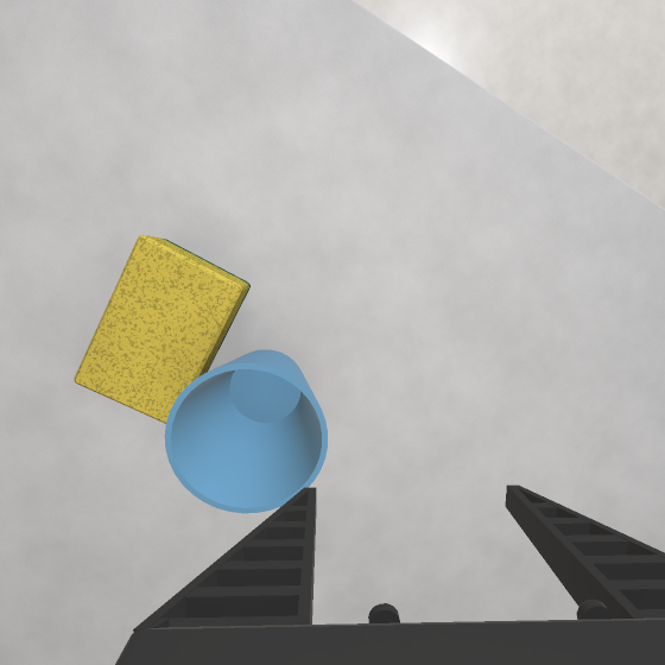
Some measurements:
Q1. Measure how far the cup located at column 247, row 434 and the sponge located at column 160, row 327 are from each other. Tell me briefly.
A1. About 8.8 centimetres apart.

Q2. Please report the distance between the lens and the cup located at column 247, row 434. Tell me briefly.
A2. Approximately 24.0 centimetres.

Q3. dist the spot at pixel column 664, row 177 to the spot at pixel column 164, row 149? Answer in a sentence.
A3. My estimate is 152.3 centimetres.

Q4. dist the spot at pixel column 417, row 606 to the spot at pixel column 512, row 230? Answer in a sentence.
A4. My estimate is 30.3 centimetres.

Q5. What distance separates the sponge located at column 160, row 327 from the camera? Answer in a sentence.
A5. The sponge located at column 160, row 327 sits about 21.0 centimetres away.

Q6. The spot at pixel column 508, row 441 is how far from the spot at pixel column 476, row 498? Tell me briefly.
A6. roughly 5.2 centimetres

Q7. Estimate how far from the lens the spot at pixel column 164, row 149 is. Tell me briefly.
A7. Roughly 22.5 centimetres.

